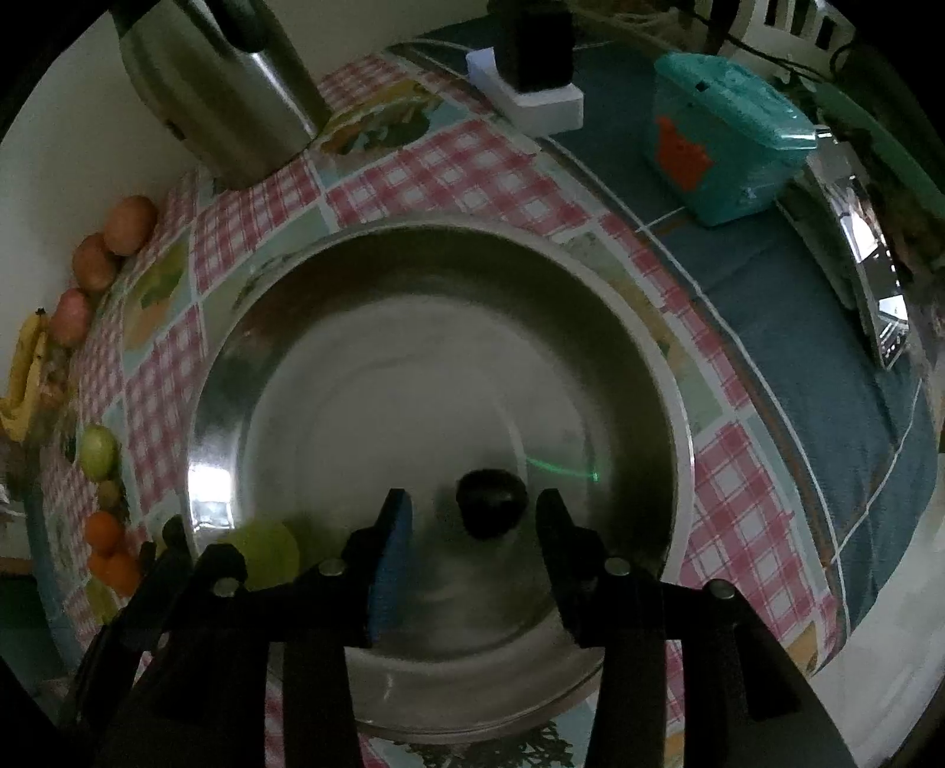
the dark round fruit seen at x=492, y=503 grasp width: 27mm
camera-to-dark round fruit seen at x=492, y=503 distance: 130mm
